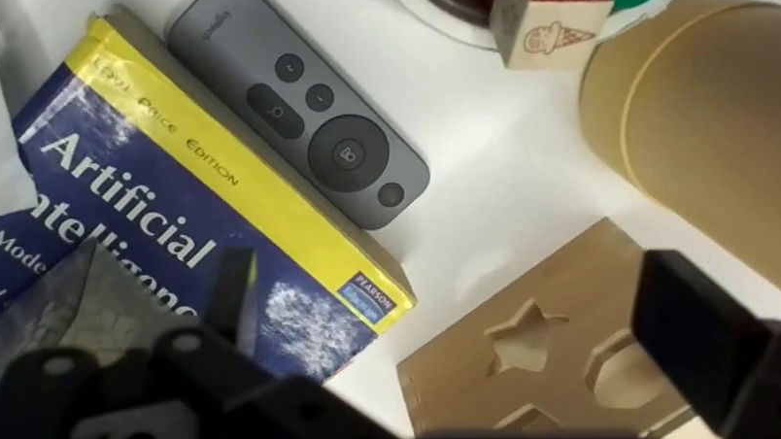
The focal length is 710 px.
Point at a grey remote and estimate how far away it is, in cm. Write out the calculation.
Pixel: (233, 42)
Endpoints: (194, 1), (402, 209)
Apparent span = sqrt((402 - 194)^2 + (209 - 1)^2) = 294 px
Physical span: about 13.9 cm
Depth = focal length * physical span / apparent span = 710 * 13.9 / 294 = 33.6 cm
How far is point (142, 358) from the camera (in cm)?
11.9
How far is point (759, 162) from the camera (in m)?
0.228
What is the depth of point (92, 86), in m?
0.281
